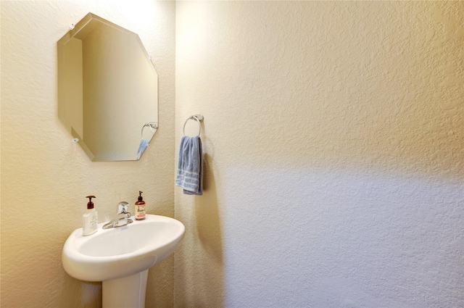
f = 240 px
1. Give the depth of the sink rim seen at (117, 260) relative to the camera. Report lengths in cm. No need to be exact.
~93 cm
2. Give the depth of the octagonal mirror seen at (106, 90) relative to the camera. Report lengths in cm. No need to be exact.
~130 cm
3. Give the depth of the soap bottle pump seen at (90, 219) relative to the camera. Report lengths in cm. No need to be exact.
~112 cm
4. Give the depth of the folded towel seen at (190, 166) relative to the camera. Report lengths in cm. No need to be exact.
~134 cm
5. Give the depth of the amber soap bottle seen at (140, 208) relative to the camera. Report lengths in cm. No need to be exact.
~131 cm
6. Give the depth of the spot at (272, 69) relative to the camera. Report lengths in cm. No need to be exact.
~117 cm
